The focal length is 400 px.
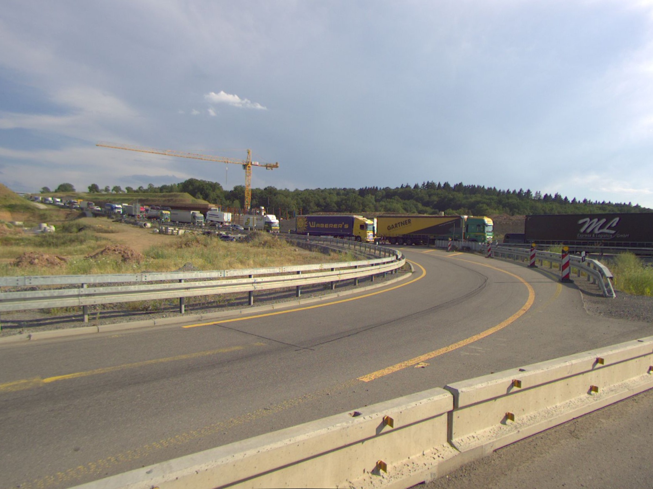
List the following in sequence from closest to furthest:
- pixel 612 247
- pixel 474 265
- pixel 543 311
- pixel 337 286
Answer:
pixel 543 311 → pixel 337 286 → pixel 474 265 → pixel 612 247

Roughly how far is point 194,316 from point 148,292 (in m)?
1.03

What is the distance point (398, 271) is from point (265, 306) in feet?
37.4

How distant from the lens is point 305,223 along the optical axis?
7182cm

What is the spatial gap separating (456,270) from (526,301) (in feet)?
35.2

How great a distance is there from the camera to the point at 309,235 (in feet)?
199

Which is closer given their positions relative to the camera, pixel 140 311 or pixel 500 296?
pixel 140 311

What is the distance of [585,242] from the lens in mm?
39549

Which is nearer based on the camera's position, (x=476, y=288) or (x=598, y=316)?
(x=598, y=316)

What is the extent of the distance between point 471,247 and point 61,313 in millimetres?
41339

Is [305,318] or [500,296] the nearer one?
[305,318]

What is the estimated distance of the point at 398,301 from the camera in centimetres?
1085

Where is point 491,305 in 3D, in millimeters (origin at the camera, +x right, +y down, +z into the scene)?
(4139, 1478, 10366)

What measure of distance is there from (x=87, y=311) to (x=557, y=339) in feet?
29.9

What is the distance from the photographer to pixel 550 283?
615 inches

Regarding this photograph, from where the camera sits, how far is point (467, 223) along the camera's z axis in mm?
51349

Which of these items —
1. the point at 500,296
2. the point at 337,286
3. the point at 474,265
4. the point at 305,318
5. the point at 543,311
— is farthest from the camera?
the point at 474,265

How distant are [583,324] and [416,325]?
3216mm

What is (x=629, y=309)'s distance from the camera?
9.97 metres

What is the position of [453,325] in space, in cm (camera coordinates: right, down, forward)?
(239, 148, 771)

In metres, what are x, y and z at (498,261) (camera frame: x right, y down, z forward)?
(11.78, 1.13, 28.24)

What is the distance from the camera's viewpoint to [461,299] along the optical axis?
1135 centimetres

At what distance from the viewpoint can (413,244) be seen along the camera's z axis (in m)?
51.1
